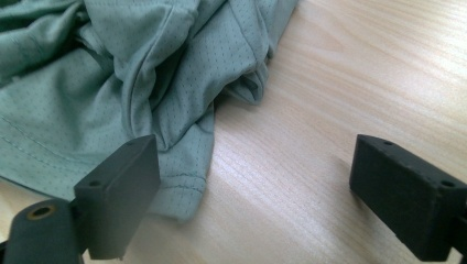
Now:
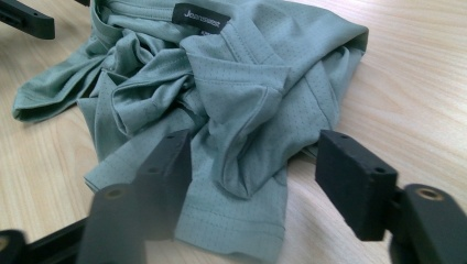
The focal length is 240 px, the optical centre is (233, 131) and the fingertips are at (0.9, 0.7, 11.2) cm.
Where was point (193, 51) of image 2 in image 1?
out of view
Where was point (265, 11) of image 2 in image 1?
out of view
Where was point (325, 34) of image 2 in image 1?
out of view
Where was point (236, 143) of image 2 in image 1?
[142, 82]
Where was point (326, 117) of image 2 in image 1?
[251, 46]
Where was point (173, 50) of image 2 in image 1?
out of view
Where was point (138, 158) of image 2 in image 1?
[16, 110]
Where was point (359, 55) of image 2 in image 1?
out of view
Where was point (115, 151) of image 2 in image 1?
out of view
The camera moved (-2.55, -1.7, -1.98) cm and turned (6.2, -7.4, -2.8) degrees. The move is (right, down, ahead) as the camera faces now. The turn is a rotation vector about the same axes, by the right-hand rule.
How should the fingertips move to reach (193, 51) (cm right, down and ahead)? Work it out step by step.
Match in image 1: out of view, so can't triangulate
Estimated depth: about 13.6 cm
Right of the camera = (x - centre x) * depth / focal length = (193 - 233) * 13.6 / 240 = -2.3 cm
Down from the camera = (y - centre y) * depth / focal length = (51 - 131) * 13.6 / 240 = -4.5 cm
From the fingertips = (right, down, depth) - fingertips = (-2.3, -4.5, 13.6) - (0.9, 0.7, 11.2) = (-3.2, -5.2, 2.4) cm
Is that point where the fingertips would close? no
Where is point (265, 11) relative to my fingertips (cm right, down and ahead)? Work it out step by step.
Match in image 1: out of view, so can't triangulate
Estimated depth: about 15.3 cm
Right of the camera = (x - centre x) * depth / focal length = (265 - 233) * 15.3 / 240 = 2.0 cm
Down from the camera = (y - centre y) * depth / focal length = (11 - 131) * 15.3 / 240 = -7.7 cm
From the fingertips = (right, down, depth) - fingertips = (2.0, -7.7, 15.3) - (0.9, 0.7, 11.2) = (1.1, -8.4, 4.1) cm
Is that point where the fingertips would close? no
